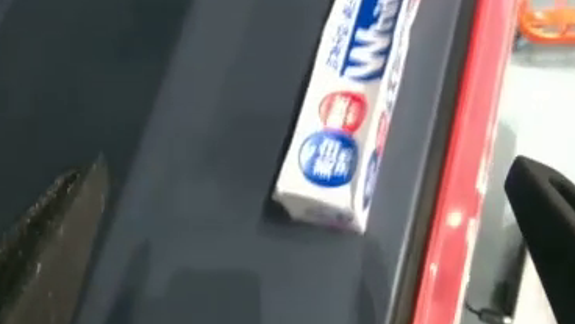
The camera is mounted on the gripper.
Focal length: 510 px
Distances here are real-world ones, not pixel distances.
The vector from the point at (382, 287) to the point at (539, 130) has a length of 97.9 cm.
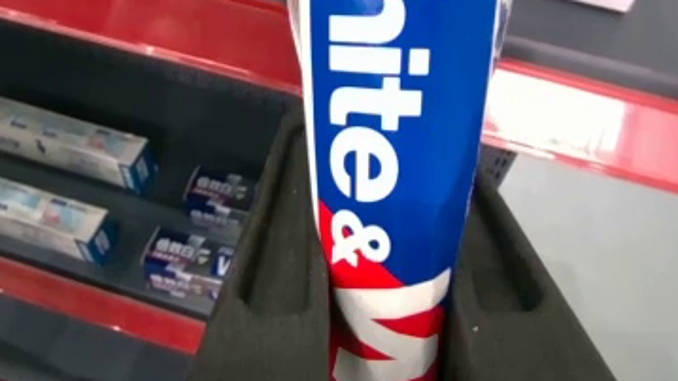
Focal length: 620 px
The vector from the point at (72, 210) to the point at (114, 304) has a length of 12.2 cm.
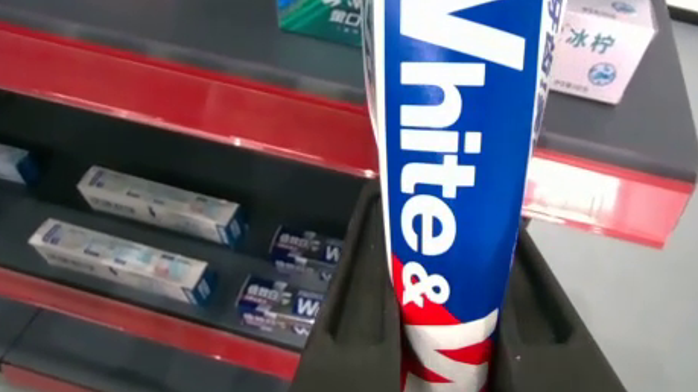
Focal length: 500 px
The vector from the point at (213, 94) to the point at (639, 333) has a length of 133.6 cm.
